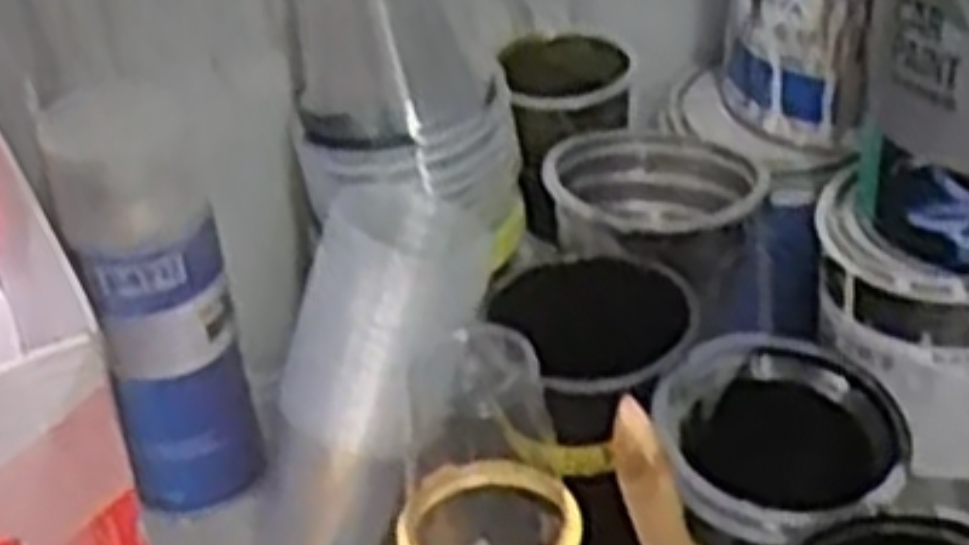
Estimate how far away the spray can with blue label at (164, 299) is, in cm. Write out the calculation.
Endpoints: (94, 86), (219, 506)
Real size: about 19.2 cm
Size in pixels = sqrt((219 - 94)^2 + (506 - 86)^2) = 438 px
Focal length: about 1760 px
Distance from the camera = focal length * real size / size in pixels = 1760 * 19.2 / 438 = 77.2 cm
